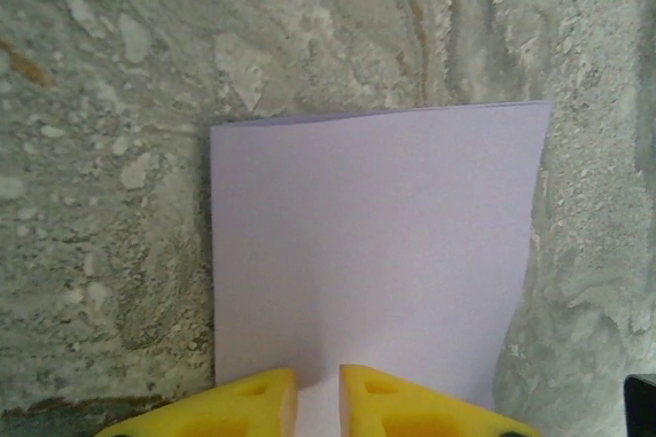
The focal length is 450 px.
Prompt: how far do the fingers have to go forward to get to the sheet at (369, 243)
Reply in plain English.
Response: The remaining forward travel before the fingers are even with the sheet at (369, 243) is 12 millimeters.

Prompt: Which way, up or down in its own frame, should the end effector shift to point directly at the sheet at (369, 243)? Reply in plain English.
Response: In the gripper's own frame, the vertical direction toward the sheet at (369, 243) is up.

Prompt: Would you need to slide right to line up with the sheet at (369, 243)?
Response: Yes

